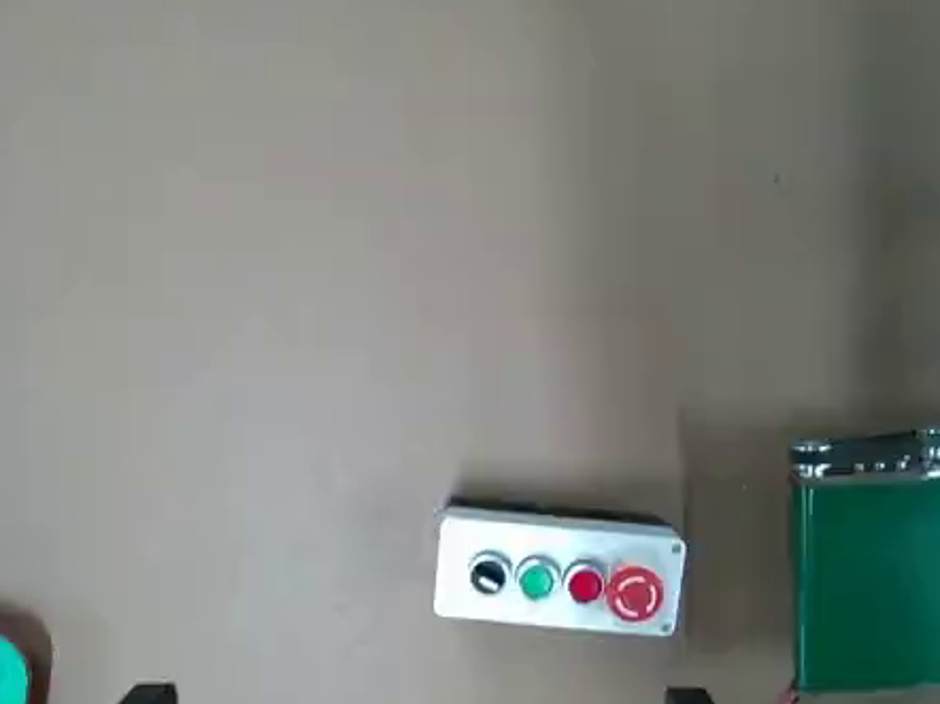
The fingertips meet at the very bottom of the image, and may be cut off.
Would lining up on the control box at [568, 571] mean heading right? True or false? True
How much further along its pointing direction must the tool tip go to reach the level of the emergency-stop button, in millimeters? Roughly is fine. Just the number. 391
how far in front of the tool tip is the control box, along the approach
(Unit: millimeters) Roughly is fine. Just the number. 403
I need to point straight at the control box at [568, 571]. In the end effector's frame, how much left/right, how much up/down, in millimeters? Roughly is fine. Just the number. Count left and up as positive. -68, -96
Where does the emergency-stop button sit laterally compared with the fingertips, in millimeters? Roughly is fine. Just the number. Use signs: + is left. -111
